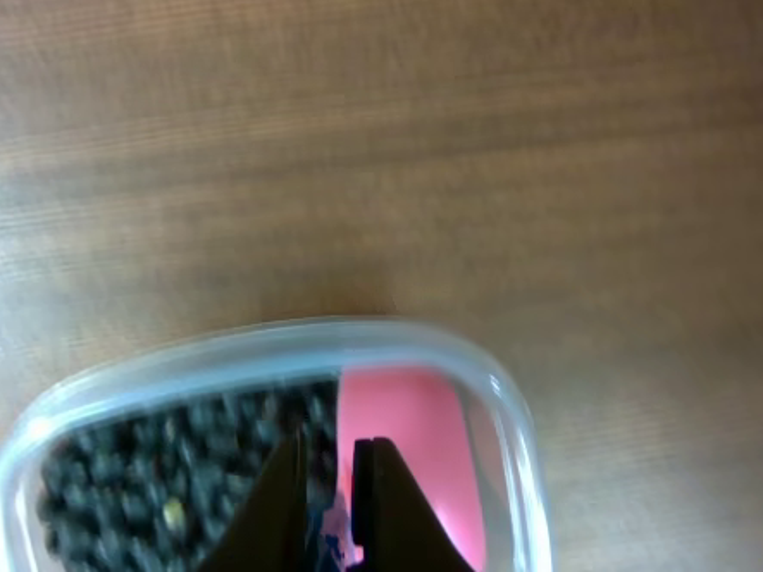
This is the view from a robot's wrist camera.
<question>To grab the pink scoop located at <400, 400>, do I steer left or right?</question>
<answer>Right, judging by the image.</answer>
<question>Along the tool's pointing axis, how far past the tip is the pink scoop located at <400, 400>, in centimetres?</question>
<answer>Roughly 6.1 centimetres ahead of the tips.</answer>
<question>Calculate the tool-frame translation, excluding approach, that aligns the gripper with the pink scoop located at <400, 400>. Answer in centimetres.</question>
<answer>It's 1.8 centimetres right and 3.5 centimetres down in the gripper's frame.</answer>
